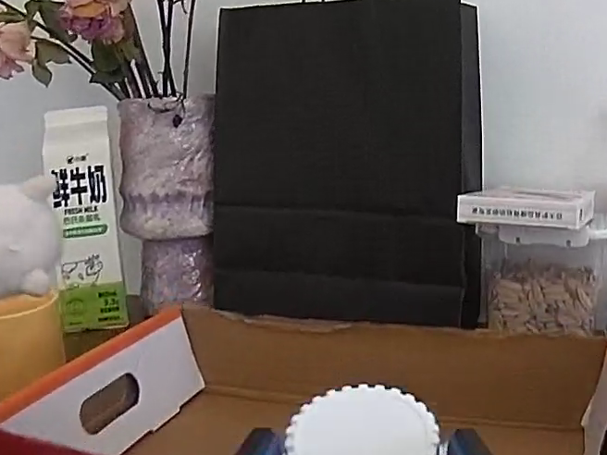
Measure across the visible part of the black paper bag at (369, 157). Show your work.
True span ~ 26.3 cm
Endpoints: (212, 155), (482, 159)
Span in pixels = sqrt((482 - 212)**2 + (159 - 155)**2) = 270 px
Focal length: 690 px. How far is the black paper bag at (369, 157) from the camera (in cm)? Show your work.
Distance from the camera = focal length * true span / span in pixels = 690 * 26.3 / 270 = 67.2 cm
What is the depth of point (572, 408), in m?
0.46
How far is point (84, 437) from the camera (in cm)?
39.6
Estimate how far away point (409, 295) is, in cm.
62.9
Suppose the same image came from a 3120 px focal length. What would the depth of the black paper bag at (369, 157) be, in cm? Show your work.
Distance from the camera = focal length * true span / span in pixels = 3120 * 26.3 / 270 = 303.9 cm
